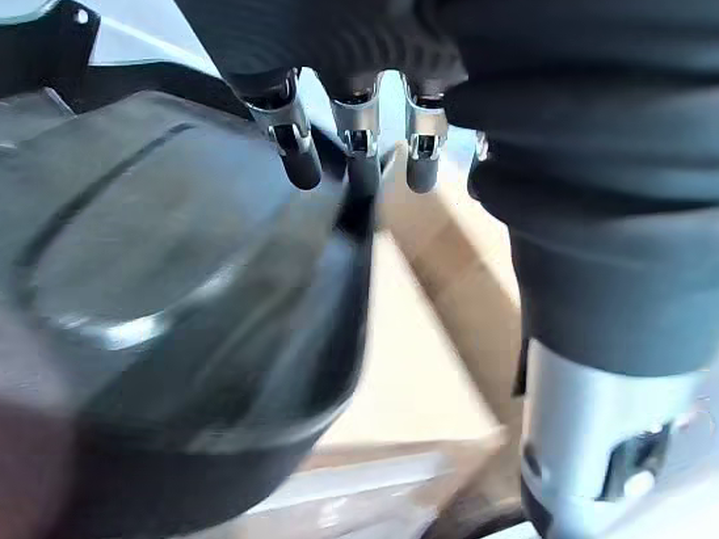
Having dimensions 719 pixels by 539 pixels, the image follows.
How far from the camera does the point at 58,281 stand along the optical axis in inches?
6.52

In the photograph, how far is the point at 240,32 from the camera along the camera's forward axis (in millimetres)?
80

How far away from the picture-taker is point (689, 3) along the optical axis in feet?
0.13

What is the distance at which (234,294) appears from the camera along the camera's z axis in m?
0.17

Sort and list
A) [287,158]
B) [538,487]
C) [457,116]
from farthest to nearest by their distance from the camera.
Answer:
[287,158] → [538,487] → [457,116]

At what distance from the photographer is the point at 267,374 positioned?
14.2cm

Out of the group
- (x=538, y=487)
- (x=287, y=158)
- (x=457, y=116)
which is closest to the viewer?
(x=457, y=116)

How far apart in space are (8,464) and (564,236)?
115mm

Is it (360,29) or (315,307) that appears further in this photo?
(315,307)

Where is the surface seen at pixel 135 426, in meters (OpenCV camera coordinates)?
(-0.045, 0.032, 0.085)

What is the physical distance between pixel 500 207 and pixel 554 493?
0.213 feet

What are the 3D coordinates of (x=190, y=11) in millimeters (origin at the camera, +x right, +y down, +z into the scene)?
(-30, -46, 77)

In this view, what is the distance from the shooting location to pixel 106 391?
0.12 meters

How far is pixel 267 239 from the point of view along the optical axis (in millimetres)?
198

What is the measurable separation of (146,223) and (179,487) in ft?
0.46

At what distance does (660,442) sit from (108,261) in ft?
0.65

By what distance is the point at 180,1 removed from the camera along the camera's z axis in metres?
0.08

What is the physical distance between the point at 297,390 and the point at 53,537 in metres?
0.07

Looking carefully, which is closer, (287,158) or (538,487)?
(538,487)

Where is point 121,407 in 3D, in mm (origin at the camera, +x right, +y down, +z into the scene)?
(-67, 39, 119)

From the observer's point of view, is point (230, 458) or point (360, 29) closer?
point (360, 29)

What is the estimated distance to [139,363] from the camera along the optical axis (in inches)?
5.34

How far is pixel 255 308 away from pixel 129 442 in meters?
0.08
